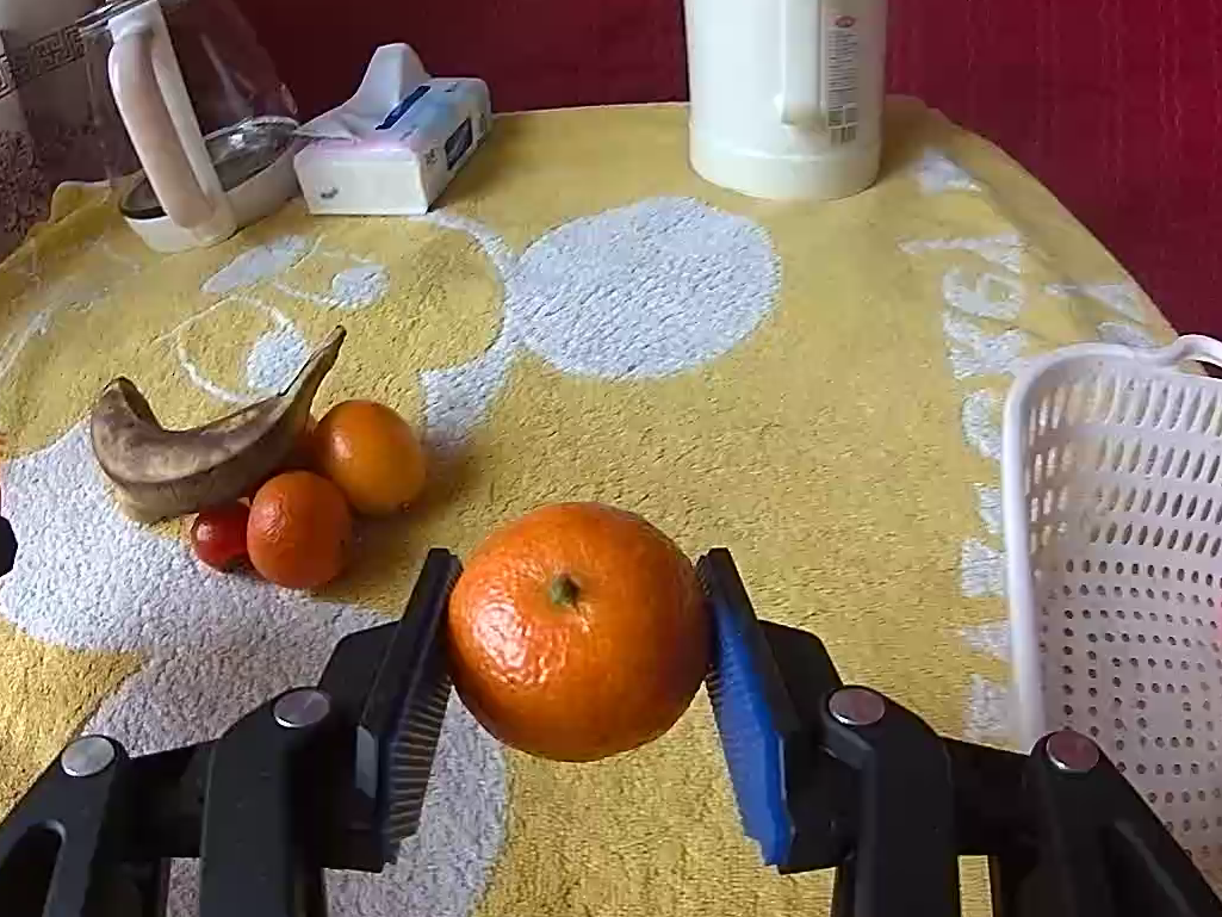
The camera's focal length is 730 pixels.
Q: Compared with the cherry tomato at (219, 533), which side is the white basket at (1147, 474) on in the image, left or right?
A: Right
Q: To end up at the cherry tomato at (219, 533), does the orange at (577, 614) have to move farther from the camera or closer to it?
A: Farther
Q: Relative to the orange at (577, 614), tell me if the cherry tomato at (219, 533) is right or left in the image.
A: Left
